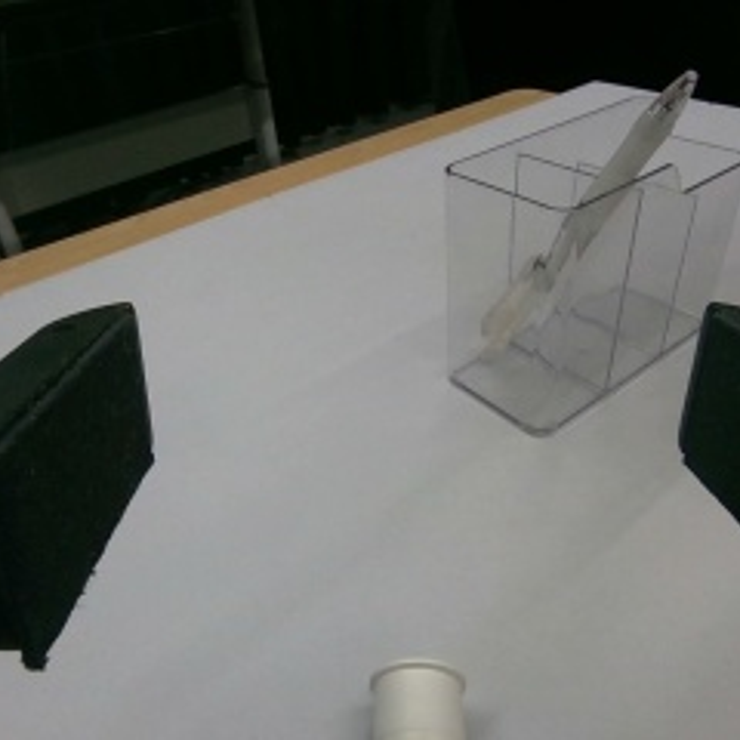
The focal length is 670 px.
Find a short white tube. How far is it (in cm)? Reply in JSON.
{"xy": [417, 698], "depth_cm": 17.4}
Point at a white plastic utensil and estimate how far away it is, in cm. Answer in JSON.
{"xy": [596, 211], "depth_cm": 22.8}
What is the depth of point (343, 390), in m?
0.319
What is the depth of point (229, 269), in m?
0.425
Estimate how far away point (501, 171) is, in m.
0.275
